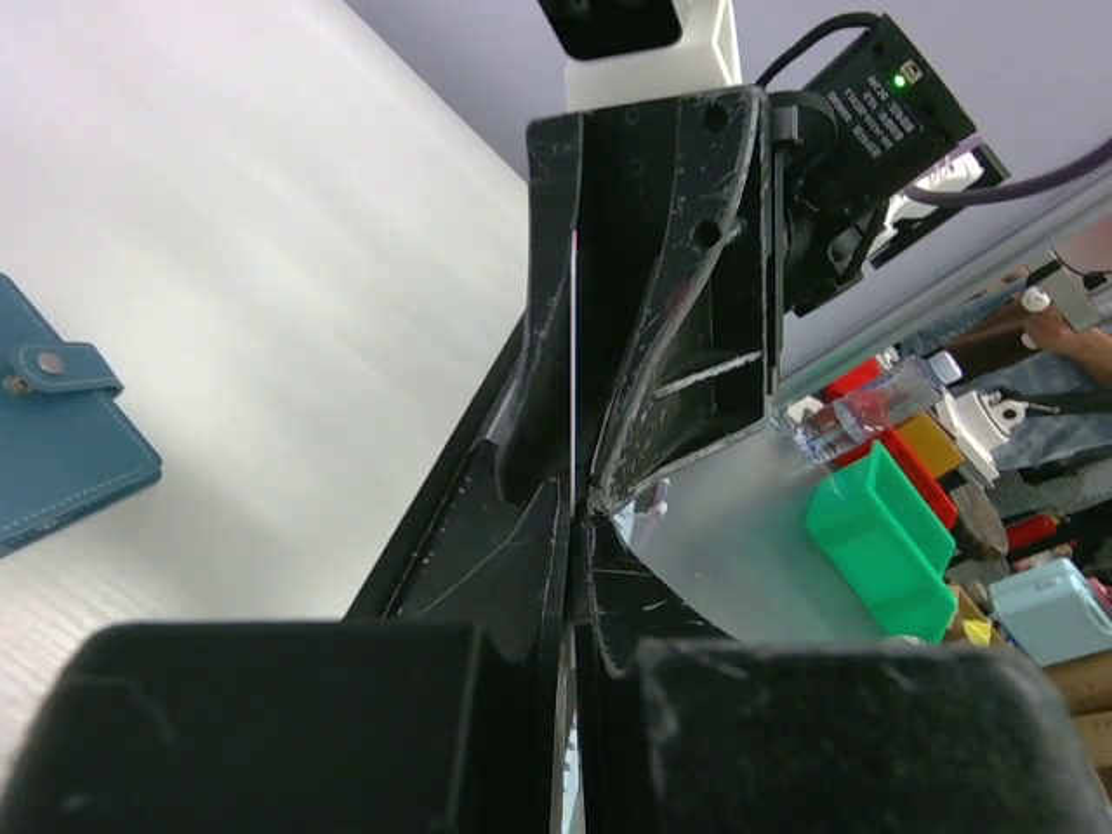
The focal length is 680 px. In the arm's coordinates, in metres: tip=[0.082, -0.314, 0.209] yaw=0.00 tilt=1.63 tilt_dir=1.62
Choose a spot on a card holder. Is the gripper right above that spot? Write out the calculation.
Card holder: at (75, 456)
Going straight down, the gripper lands at: (238, 743)
Gap right in the picture ≈ -0.098 m
Gap up in the picture ≈ 0.075 m
Picture right, in the arm's axes = (cos(yaw), sin(yaw)) = (cos(0.00), sin(0.00)) = (1.000, 0.000)
Picture up, in the arm's axes = (-sin(yaw), cos(yaw)) = (0.000, 1.000)
Move = gap right * picture right + gap up * picture up = -0.098 * (1.000, 0.000) + 0.075 * (0.000, 1.000) = (-0.098, 0.075) m
Target = tip + move = (0.082, -0.314) + (-0.098, 0.075) = (-0.016, -0.239) m
Length of the move = sqrt((-0.098)^2 + 0.075^2) = 0.123 m
Lined up (within 0.02 m)? 0.123 >= 0.02, so no
